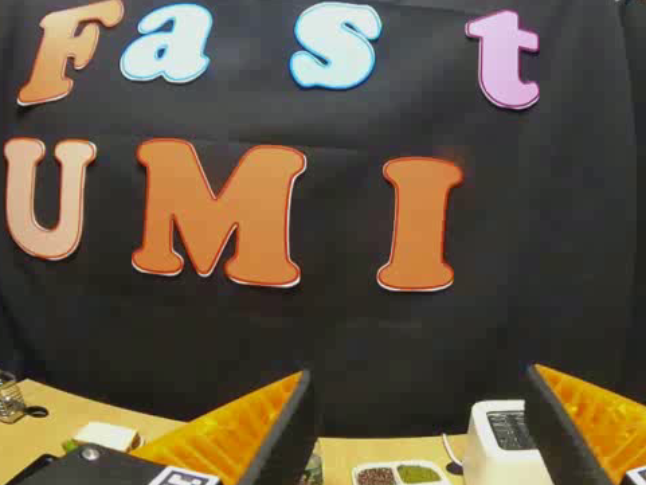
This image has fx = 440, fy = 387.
Q: I'd like to know the distance between point (215, 317) and the white toaster at (506, 460). Use cm. A rough figure will do.
A: 61
Q: Distance from camera: which is greater, point (348, 49) or the white toaster at (506, 460)?
A: point (348, 49)
Q: Give me the depth of point (603, 77). Use cm. A rough figure will do.
A: 85
Q: distance camera point (100, 172)
Use cm. A rough figure will do.
A: 85
Q: I need the actual distance from point (599, 93) to point (100, 172), not the on-screen one. Use cm. A rough figure will do.
A: 121
Q: Compute the depth of point (450, 343) in camera coordinates. Use cm. A rough figure will do.
A: 86
